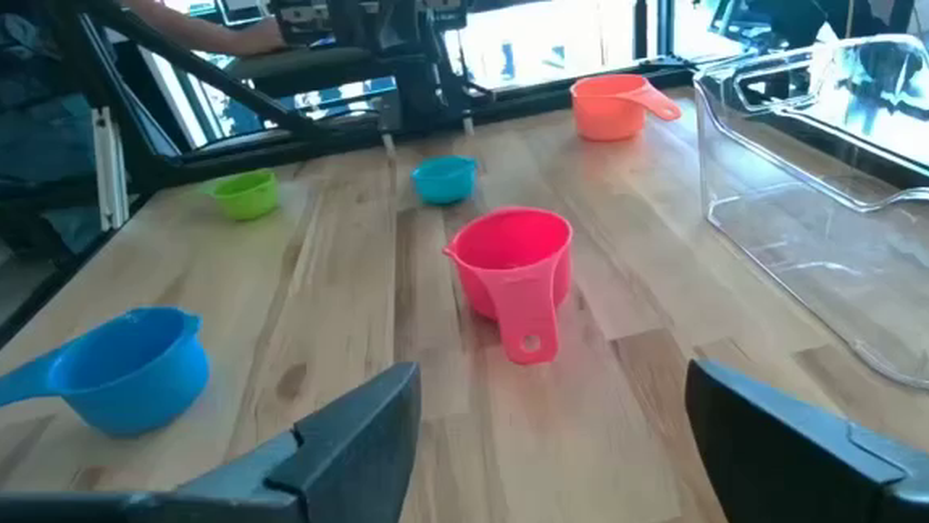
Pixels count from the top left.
If the picture were rotated 90 degrees to the left, would the blue measuring cup @ (129, 381) sit above or below the red cup @ (508, 251)?
A: above
B: below
B
In a coordinate system for this image where y increases upward, would the blue measuring cup @ (129, 381) get a lower y value than the red cup @ (508, 251)?
A: yes
B: no
A
To move the view from the blue measuring cup @ (129, 381) over to the red cup @ (508, 251), should the frame pan right or left?
A: right
B: left
A
